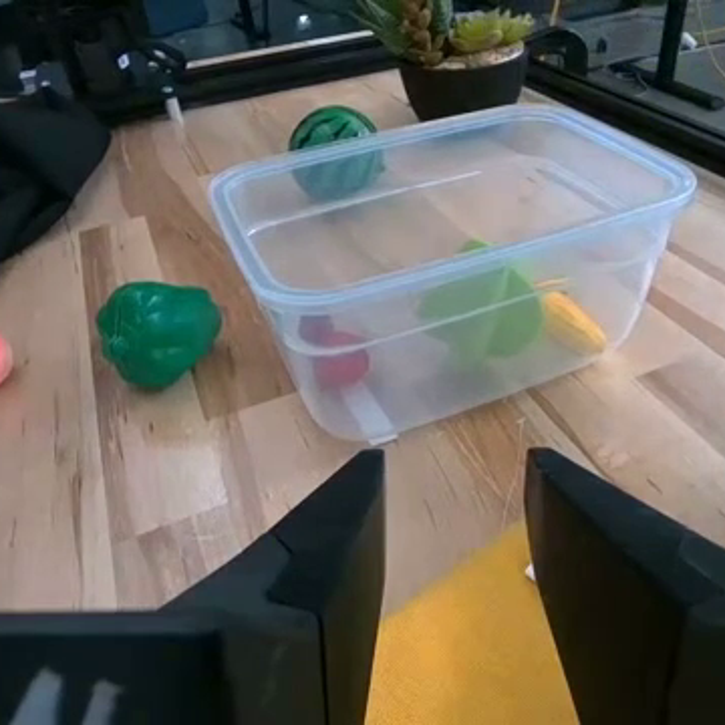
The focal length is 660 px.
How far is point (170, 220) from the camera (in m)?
0.45
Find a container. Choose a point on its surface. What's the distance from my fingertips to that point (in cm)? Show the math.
Where the fingertips would meet: pixel (460, 477), depth ~ 10.9 cm
Container: pixel (417, 331), depth ~ 23.0 cm
Forward = object depth - fingertip depth = 23.0 - 10.9 = 12.1 cm
Right of the fingertips ~ -0.3 cm
Down from the fingertips ~ -3.0 cm
Total distance = sqrt(forward**2 + right**2 + down**2) = sqrt(12.1**2 + (-0.3)**2 + (-3.0)**2) = 12.5 cm
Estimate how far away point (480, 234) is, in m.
0.36
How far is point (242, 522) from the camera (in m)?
0.24
